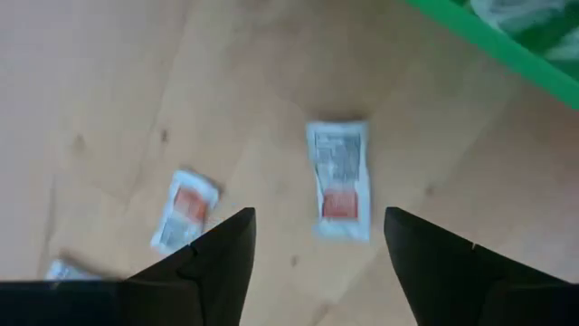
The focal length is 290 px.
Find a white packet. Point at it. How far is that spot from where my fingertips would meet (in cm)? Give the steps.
Where the fingertips would meet: pixel (319, 217), depth: about 11.0 cm
White packet: pixel (336, 139), depth: about 13.7 cm
Ahead = object depth - fingertip depth = 13.7 - 11.0 = 2.7 cm
Right of the fingertips: about 1.1 cm
Down from the fingertips: about -3.1 cm
Distance = sqrt(ahead^2 + right^2 + down^2) = sqrt(2.7^2 + 1.1^2 + (-3.1)^2) = 4.3 cm
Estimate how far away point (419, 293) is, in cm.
8.2
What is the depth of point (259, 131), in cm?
14.3
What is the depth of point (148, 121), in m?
0.15
